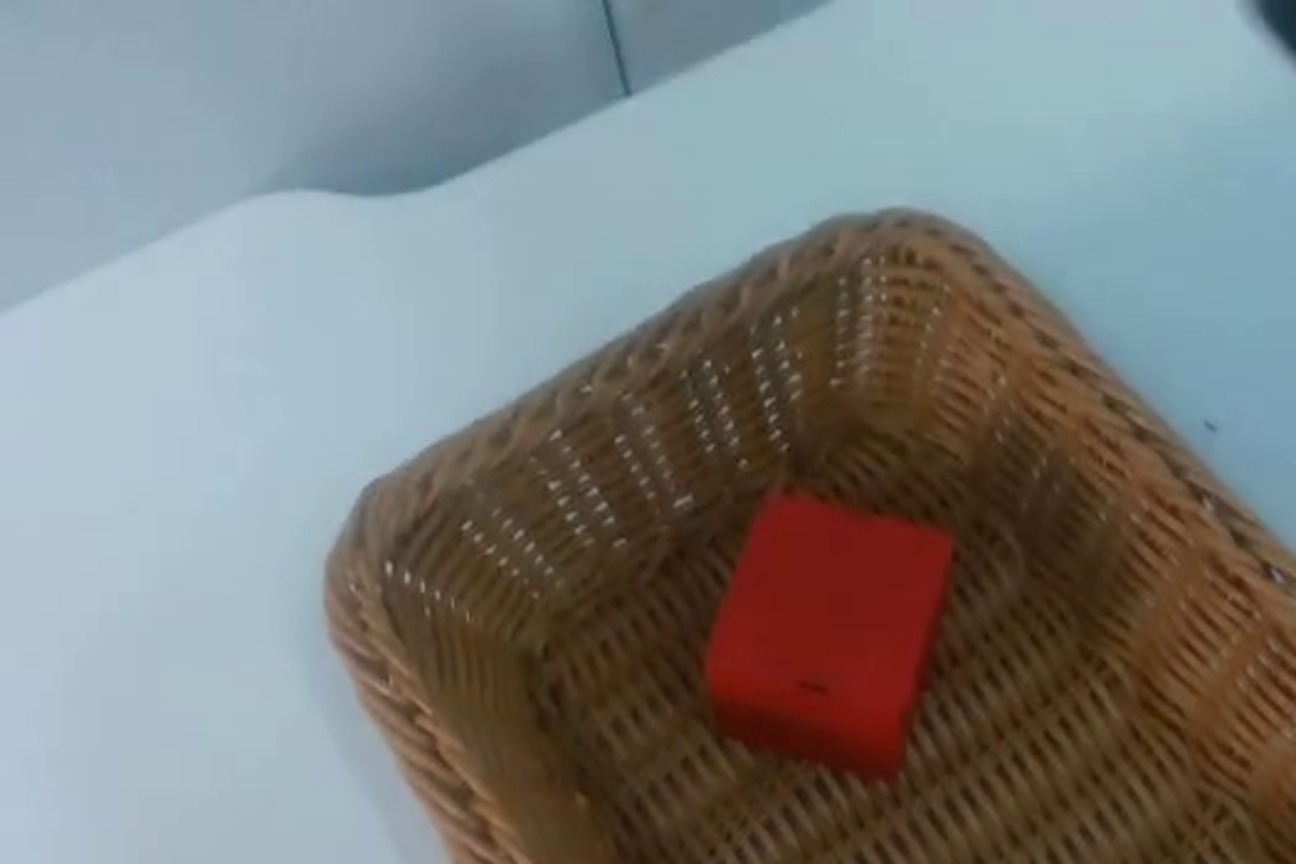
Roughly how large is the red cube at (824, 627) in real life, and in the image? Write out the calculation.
Actual size: about 6.5 cm
Edges: (792, 754), (854, 512)
Apparent size = sqrt((854 - 792)^2 + (754 - 512)^2) = 250 px
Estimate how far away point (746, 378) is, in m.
0.408
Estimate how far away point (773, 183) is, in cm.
49.4
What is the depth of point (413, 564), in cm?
37.6
